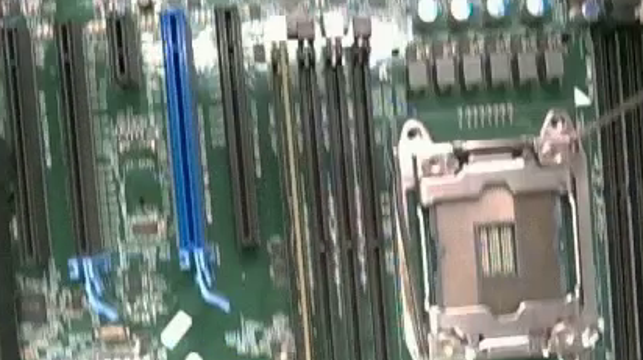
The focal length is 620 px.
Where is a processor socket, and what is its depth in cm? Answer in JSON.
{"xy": [495, 239], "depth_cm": 23.8}
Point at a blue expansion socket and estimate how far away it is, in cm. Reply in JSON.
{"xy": [186, 167], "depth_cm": 23.4}
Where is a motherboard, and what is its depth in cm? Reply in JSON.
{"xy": [303, 164], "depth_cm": 23.8}
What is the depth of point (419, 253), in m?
0.238
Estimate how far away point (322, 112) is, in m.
0.237
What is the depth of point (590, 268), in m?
0.239
